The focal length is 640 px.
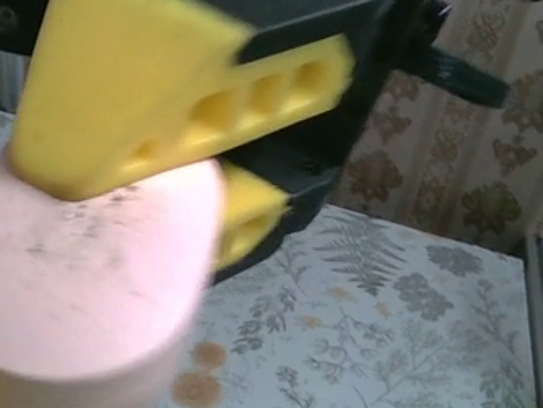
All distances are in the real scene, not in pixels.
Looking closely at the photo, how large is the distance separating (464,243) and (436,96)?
0.554 ft

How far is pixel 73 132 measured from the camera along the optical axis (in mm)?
94

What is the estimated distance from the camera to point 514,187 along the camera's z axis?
76.4 centimetres

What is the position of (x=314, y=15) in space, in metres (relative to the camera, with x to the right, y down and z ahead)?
(0.007, -0.031, 0.105)

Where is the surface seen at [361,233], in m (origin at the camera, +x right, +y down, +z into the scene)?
(0.099, 0.033, 0.722)

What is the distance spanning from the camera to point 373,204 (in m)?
0.822

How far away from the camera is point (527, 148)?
0.742 meters

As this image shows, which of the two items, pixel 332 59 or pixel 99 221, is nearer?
pixel 99 221

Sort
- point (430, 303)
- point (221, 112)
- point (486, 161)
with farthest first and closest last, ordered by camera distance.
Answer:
point (486, 161), point (430, 303), point (221, 112)

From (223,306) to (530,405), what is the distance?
0.266 meters

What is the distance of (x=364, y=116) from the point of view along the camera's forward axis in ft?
0.514

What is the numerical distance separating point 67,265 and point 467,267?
2.160 feet

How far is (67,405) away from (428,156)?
733 millimetres

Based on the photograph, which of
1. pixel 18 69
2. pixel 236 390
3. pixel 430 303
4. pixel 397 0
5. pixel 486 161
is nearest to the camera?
pixel 397 0

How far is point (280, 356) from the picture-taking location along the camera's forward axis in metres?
0.527

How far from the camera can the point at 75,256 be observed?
8.8cm

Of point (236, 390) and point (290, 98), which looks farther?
point (236, 390)

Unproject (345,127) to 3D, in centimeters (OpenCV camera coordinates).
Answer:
(1.8, -1.9, 15.8)

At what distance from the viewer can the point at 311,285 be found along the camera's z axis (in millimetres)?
622

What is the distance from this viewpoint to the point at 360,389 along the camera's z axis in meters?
0.513

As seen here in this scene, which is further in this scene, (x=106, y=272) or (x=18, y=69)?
(x=18, y=69)

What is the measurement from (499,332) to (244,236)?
522mm

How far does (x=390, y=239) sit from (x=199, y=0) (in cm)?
64.5
